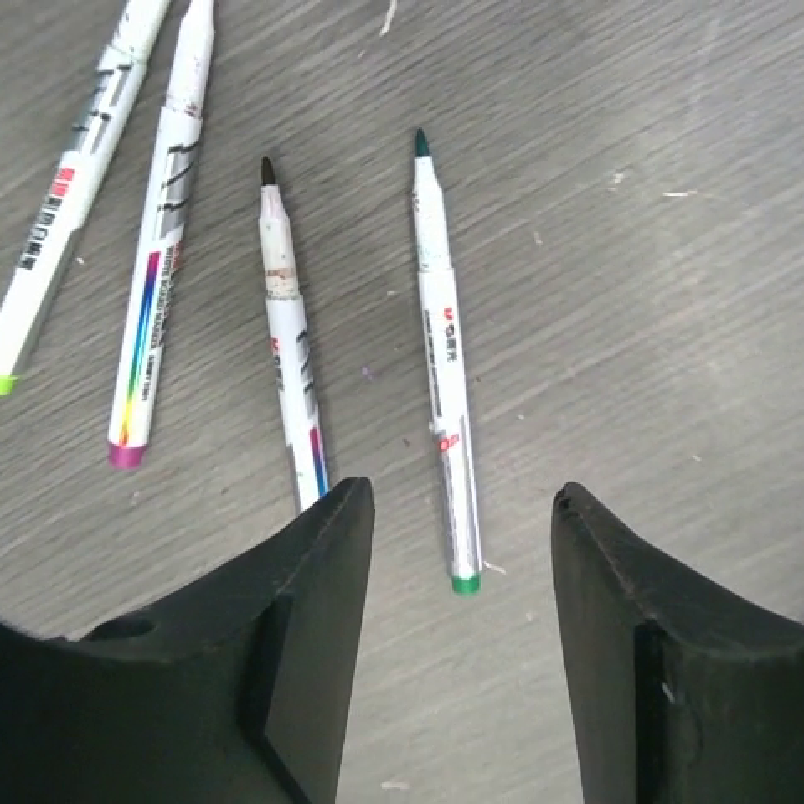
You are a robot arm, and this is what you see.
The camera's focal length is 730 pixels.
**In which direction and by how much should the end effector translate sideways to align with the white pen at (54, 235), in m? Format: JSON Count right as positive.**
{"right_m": -0.105}

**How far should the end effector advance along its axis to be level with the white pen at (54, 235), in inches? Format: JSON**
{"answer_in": 2.9}

